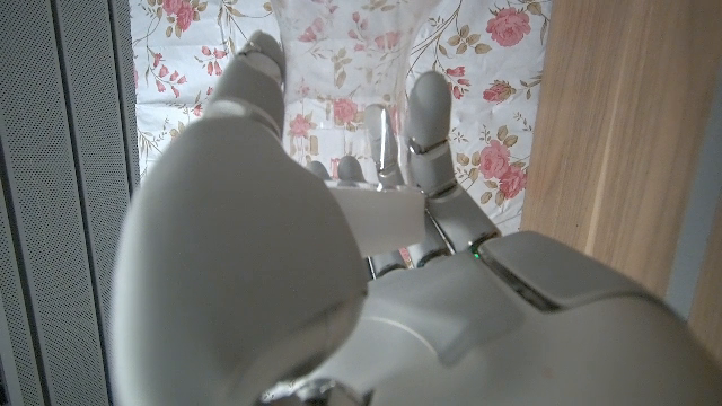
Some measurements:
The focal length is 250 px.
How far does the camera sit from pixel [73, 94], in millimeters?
1009 millimeters
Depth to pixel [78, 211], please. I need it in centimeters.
104.3 centimeters
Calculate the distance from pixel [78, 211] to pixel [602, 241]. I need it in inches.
63.6 inches
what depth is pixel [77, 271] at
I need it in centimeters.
104.8 centimeters
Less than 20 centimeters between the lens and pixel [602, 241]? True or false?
false
